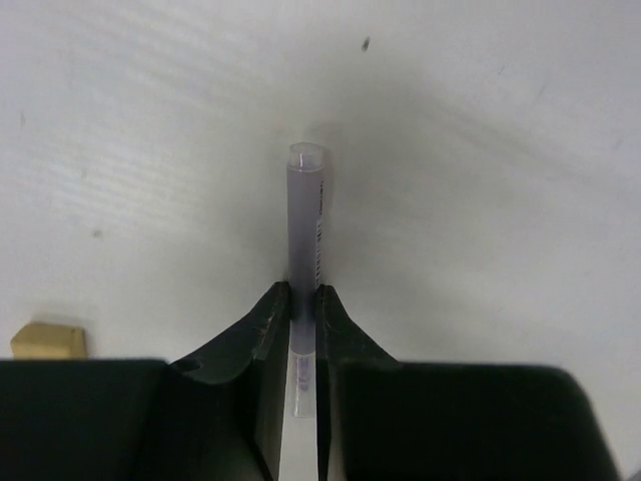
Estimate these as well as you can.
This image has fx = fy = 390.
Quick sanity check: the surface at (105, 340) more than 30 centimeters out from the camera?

no

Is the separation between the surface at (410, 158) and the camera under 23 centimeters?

yes

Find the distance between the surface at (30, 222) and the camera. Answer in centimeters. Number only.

13.6

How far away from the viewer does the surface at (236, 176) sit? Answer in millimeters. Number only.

131

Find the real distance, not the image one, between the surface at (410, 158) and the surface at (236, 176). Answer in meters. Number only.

0.058

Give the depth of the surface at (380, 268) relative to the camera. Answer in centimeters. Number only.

15.1

